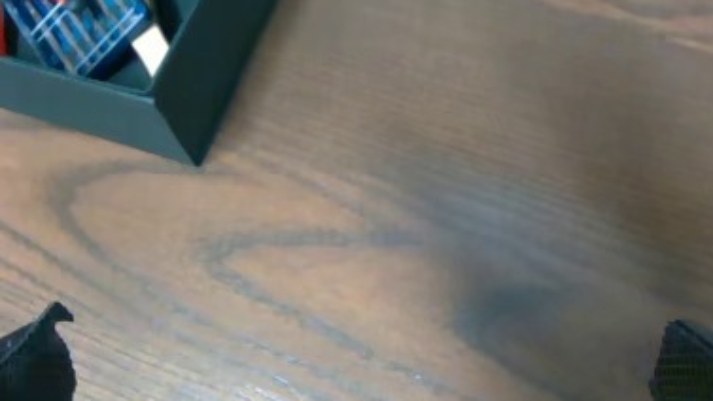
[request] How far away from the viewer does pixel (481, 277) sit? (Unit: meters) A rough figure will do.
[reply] 0.33 m
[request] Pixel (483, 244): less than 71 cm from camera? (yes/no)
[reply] Yes
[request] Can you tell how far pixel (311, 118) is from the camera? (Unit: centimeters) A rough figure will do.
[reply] 36 cm
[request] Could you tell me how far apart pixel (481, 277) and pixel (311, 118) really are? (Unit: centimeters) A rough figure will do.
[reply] 13 cm
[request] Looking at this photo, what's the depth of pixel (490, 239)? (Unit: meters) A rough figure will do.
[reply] 0.33 m
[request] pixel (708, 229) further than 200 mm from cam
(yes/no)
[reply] Yes
